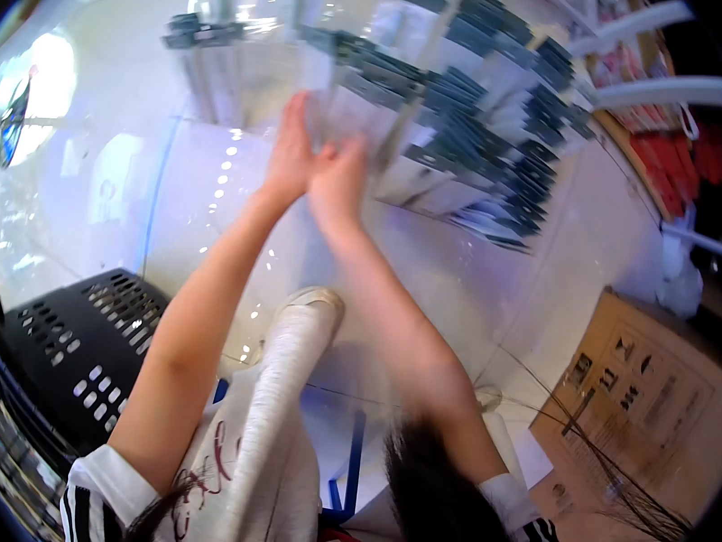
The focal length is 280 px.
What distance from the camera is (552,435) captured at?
0.56m

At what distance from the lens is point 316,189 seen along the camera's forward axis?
26.9 cm

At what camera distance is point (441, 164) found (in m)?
0.26

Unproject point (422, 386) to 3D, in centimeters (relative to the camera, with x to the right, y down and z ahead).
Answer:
(5.5, 10.3, 22.9)

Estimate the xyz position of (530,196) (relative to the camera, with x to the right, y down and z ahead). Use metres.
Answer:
(0.205, -0.090, 0.282)

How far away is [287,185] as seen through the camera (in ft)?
0.94

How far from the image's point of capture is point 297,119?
0.29 metres

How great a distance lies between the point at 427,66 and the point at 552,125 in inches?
6.75

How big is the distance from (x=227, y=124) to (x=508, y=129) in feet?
1.36

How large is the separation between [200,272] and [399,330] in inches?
7.52

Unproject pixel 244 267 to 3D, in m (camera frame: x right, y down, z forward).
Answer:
(-0.115, -0.003, 0.260)

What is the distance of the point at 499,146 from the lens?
0.900 ft

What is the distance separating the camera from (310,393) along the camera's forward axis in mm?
575

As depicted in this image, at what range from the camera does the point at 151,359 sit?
0.18 meters

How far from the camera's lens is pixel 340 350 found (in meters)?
0.54
